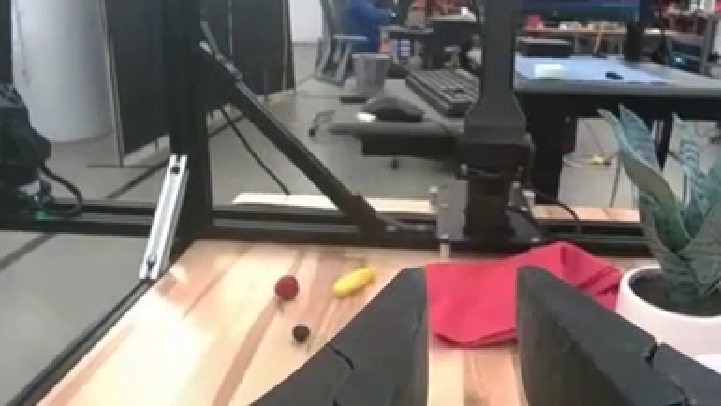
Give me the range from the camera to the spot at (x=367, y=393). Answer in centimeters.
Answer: 6.3 cm.
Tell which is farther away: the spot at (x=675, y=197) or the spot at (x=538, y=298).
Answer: The spot at (x=675, y=197).
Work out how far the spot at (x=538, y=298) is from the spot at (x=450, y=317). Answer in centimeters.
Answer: 49.3 cm.
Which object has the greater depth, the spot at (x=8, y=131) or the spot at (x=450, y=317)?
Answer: The spot at (x=8, y=131).
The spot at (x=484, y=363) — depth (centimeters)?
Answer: 52.0 cm.
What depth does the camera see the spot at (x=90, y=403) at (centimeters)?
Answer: 48.3 cm.
